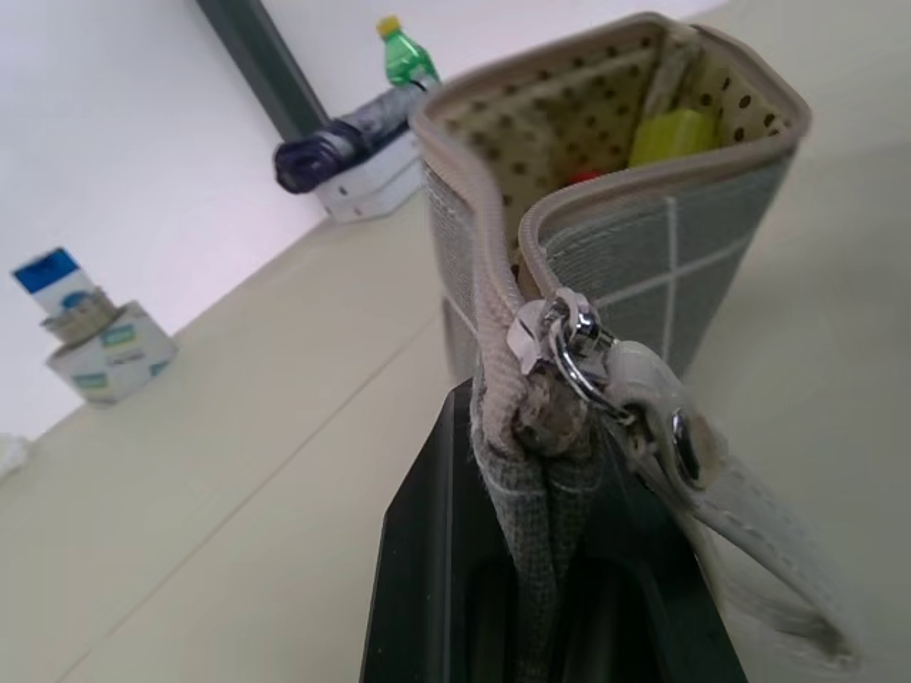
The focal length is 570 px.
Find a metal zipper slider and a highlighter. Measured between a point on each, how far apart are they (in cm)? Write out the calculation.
Metal zipper slider: pixel (548, 349), depth ≈ 6.0 cm
Highlighter: pixel (672, 135), depth ≈ 17.1 cm
Offset in the image plane ≈ 8.6 cm
Depth offset = 17.1 - 6.0 = 11.1 cm
Total distance = √(offset in the image plane² + depth offset²) = √(8.6² + 11.1²) = 14.0 cm
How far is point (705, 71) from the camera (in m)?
0.17
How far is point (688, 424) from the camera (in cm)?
6.3
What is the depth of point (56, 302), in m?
0.47
